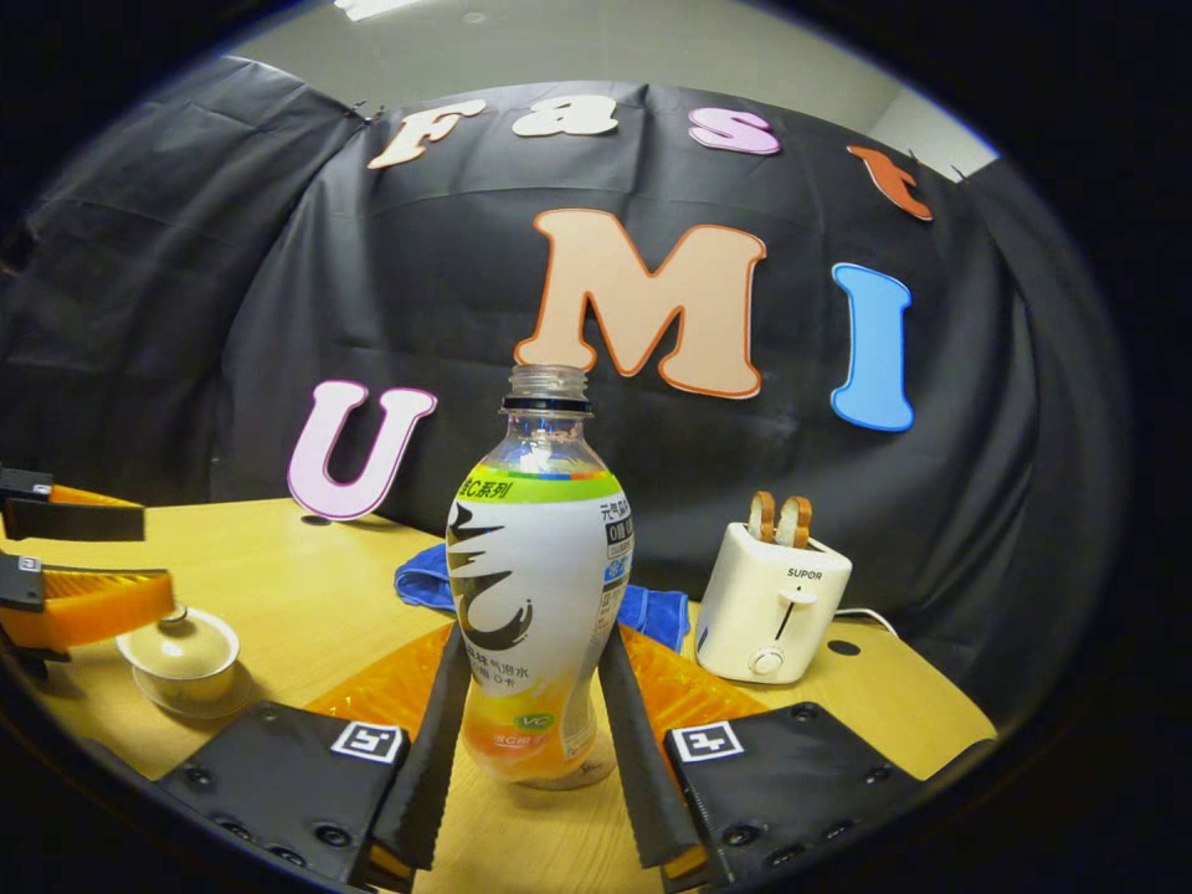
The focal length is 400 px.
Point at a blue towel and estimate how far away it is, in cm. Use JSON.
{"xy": [652, 612], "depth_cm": 46.8}
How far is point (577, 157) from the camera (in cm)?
56.7
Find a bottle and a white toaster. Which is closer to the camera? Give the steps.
Bottle: at (541, 517), depth ~ 10.9 cm
White toaster: at (772, 594), depth ~ 31.7 cm
Compare the depths: 10.9 < 31.7
Answer: bottle
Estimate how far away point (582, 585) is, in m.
0.109
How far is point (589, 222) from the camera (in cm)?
54.1
